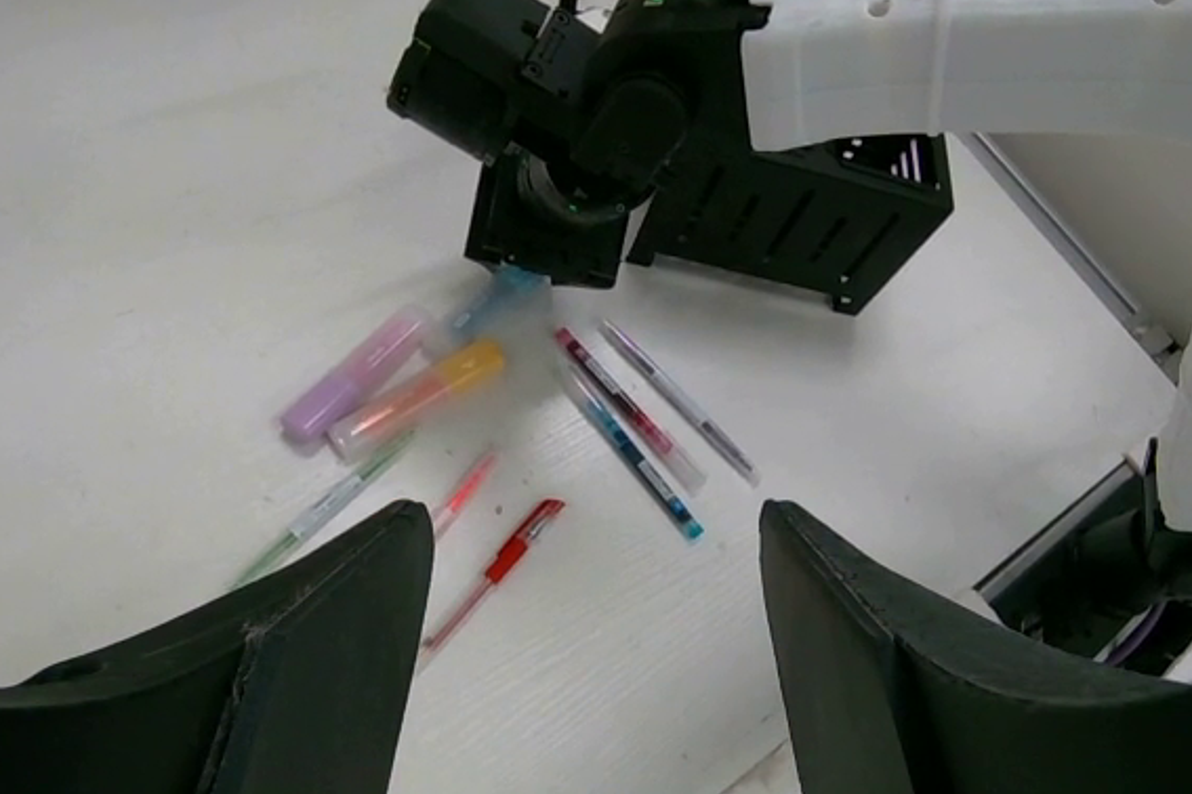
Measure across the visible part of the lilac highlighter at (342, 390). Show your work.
Real size ~ 11.8 cm
Edges: (288, 439), (427, 314)
Size in pixels = sqrt((427 - 288)**2 + (439 - 314)**2) = 187 px
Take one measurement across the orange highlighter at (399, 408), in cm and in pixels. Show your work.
Real size ~ 11.9 cm
Edges: (335, 446), (501, 349)
Size in pixels = sqrt((501 - 335)**2 + (446 - 349)**2) = 192 px
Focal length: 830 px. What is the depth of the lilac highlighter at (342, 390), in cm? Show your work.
Depth = focal length * real size / size in pixels = 830 * 11.8 / 187 = 52.4 cm
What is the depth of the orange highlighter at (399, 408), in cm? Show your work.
Depth = focal length * real size / size in pixels = 830 * 11.9 / 192 = 51.4 cm
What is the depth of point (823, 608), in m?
0.103
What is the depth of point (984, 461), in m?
0.612
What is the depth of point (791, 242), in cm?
56.8
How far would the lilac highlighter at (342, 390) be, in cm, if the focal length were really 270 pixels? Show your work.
Depth = focal length * real size / size in pixels = 270 * 11.8 / 187 = 17.0 cm
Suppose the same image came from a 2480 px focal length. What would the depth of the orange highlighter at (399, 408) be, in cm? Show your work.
Depth = focal length * real size / size in pixels = 2480 * 11.9 / 192 = 153.7 cm
